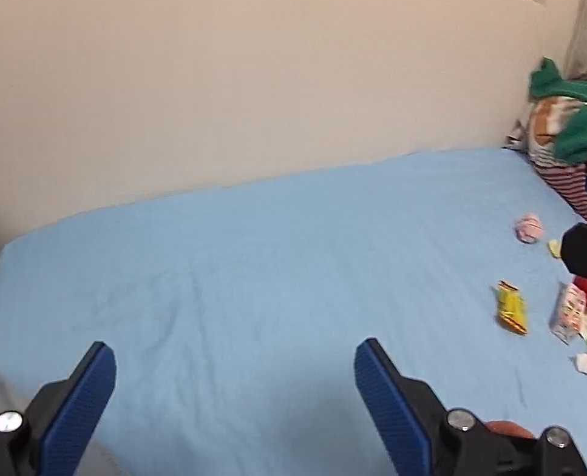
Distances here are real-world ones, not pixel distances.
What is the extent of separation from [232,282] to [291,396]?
0.21 m

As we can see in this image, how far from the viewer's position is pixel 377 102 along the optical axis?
2.567 ft

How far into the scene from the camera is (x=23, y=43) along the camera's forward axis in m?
0.43

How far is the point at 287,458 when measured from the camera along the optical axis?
1.256ft

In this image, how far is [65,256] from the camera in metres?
0.58

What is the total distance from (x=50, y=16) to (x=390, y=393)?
2.157ft

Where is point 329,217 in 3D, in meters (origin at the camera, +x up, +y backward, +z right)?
(0.038, -0.709, 0.070)

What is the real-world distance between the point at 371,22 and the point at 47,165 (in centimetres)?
69.5

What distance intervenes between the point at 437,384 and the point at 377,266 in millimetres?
228

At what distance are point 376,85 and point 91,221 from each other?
66.1 centimetres

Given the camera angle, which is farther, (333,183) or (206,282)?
(333,183)

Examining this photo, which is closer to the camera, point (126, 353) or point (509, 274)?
point (126, 353)

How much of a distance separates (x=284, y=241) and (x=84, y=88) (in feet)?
1.45

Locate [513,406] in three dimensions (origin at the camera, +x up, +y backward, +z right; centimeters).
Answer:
(-23.7, -43.6, 33.2)

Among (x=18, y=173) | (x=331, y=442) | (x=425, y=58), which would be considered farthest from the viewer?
(x=425, y=58)

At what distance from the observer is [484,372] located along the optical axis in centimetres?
47.9

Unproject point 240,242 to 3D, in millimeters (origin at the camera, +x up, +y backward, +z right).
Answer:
(-8, -642, -91)

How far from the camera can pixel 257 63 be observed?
0.63m

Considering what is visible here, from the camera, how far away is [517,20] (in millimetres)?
761

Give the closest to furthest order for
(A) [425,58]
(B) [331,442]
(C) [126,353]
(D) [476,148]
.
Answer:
(B) [331,442] < (C) [126,353] < (A) [425,58] < (D) [476,148]

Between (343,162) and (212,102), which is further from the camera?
(343,162)

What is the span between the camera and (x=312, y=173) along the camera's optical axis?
820 mm

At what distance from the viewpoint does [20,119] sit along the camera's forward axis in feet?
1.64
